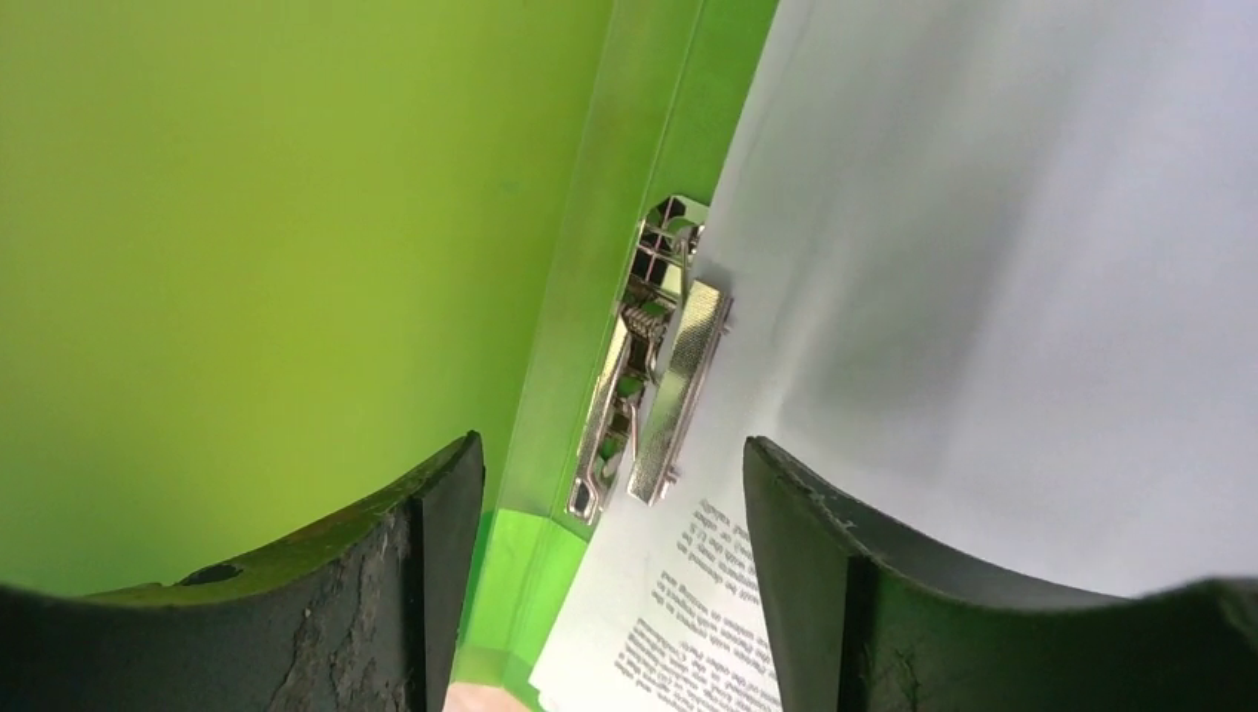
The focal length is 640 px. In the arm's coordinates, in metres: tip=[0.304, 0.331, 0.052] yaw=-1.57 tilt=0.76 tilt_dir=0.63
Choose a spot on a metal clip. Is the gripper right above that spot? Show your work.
Metal clip: pixel (651, 395)
Going straight down, the gripper lands at: (673, 406)
Error right in the picture ≈ -0.007 m
Error up in the picture ≈ 0.002 m
Picture right, in the arm's axes = (cos(yaw), sin(yaw)) = (cos(-1.57), sin(-1.57)) = (0.001, -1.000)
Picture up, in the arm's axes = (-sin(yaw), cos(yaw)) = (1.000, 0.001)
Move = error right * picture right + error up * picture up = -0.007 * (0.001, -1.000) + 0.002 * (1.000, 0.001) = (0.002, 0.007) m
Goal = tip + move = (0.304, 0.331) + (0.002, 0.007) = (0.306, 0.338) m
Distance to move = sqrt(0.002^2 + 0.007^2) = 0.007 m
Lined up (within 0.02 m)? 0.007 < 0.02, so yes
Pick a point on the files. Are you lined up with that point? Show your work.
Files: pixel (965, 267)
Going straight down, the gripper lands at: (673, 406)
Error right in the picture ≈ 0.067 m
Error up in the picture ≈ 0.044 m
Picture right, in the arm's axes = (cos(yaw), sin(yaw)) = (cos(-1.57), sin(-1.57)) = (0.001, -1.000)
Picture up, in the arm's axes = (-sin(yaw), cos(yaw)) = (1.000, 0.001)
Move = error right * picture right + error up * picture up = 0.067 * (0.001, -1.000) + 0.044 * (1.000, 0.001) = (0.044, -0.067) m
Goal = tip + move = (0.304, 0.331) + (0.044, -0.067) = (0.348, 0.264) m
Distance to move = sqrt(0.044^2 + (-0.067)^2) = 0.080 m
Lined up (within 0.02 m)? 0.080 >= 0.02, so no
